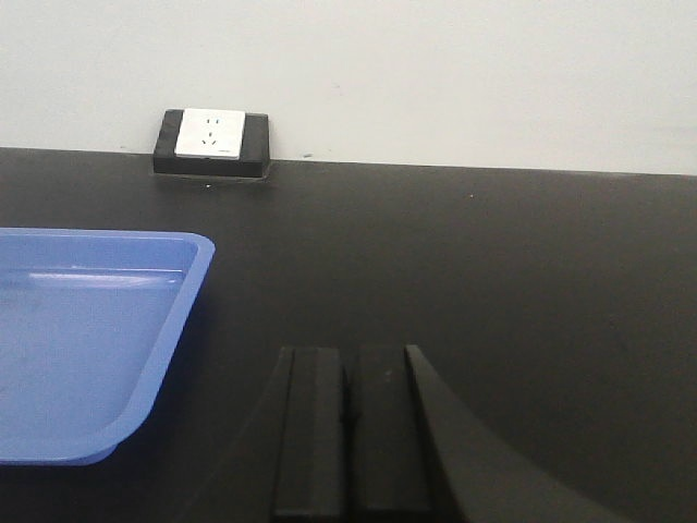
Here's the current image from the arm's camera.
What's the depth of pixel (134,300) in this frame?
Roughly 0.453 meters.
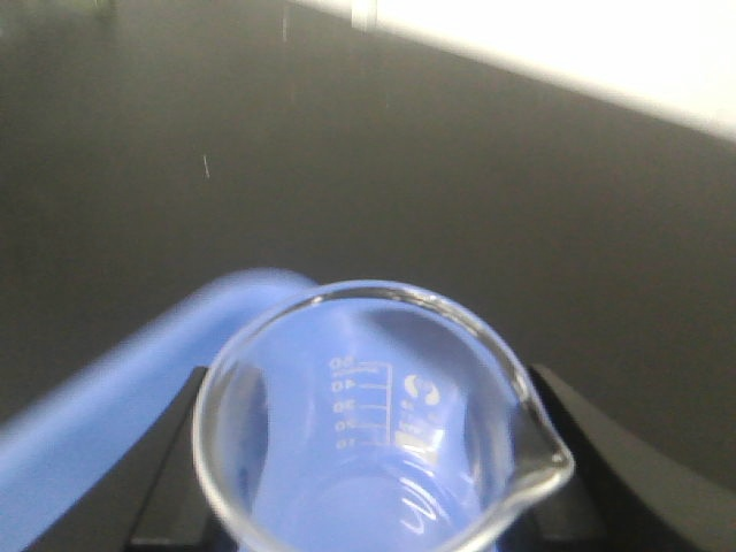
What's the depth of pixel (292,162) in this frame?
Roughly 0.441 meters.
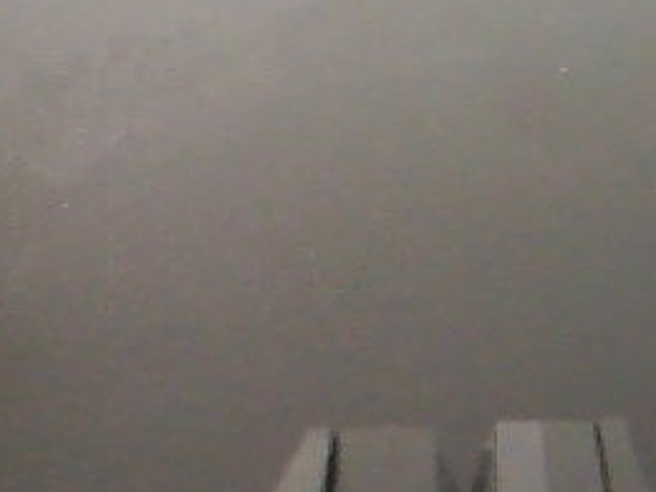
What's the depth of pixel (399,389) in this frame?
Roughly 0.309 meters.
